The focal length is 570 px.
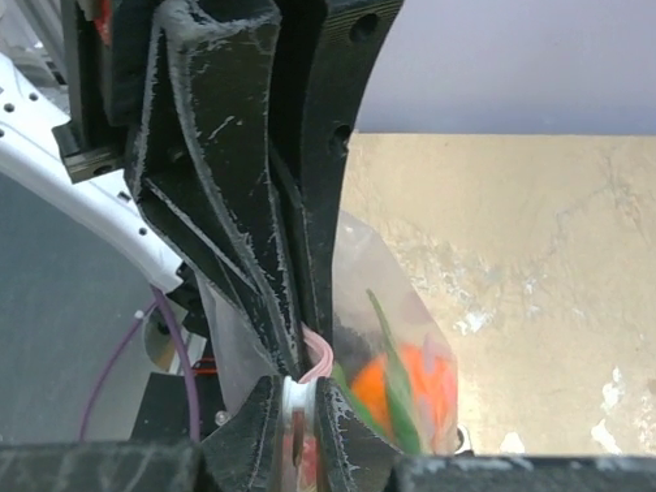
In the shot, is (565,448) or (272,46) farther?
(565,448)

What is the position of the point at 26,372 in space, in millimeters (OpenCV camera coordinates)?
(-294, 124, 538)

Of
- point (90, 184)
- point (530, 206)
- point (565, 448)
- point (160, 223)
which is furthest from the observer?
point (530, 206)

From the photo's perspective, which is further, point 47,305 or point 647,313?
point 47,305

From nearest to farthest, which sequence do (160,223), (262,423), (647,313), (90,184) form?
(262,423)
(160,223)
(90,184)
(647,313)

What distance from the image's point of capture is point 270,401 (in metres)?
0.115

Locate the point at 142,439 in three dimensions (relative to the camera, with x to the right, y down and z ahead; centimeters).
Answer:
(-16.2, 16.8, 48.5)

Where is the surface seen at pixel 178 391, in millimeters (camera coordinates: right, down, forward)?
(-135, 131, 505)

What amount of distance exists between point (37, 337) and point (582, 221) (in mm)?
554

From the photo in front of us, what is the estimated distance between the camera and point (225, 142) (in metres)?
0.125

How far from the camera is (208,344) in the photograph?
0.521 metres

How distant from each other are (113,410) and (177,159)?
416 millimetres

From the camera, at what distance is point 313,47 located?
120mm

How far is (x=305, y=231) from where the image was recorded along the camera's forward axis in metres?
0.153

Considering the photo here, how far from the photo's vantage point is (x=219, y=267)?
0.180 meters

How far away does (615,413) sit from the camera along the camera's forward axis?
0.455 m

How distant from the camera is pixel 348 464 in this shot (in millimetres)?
82

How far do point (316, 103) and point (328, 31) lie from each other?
0.065ft

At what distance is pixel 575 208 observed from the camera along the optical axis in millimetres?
565

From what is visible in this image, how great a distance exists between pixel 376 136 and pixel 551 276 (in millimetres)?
252

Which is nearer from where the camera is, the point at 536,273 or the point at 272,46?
the point at 272,46

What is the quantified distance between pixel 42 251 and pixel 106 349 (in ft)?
0.531

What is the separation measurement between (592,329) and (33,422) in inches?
20.07
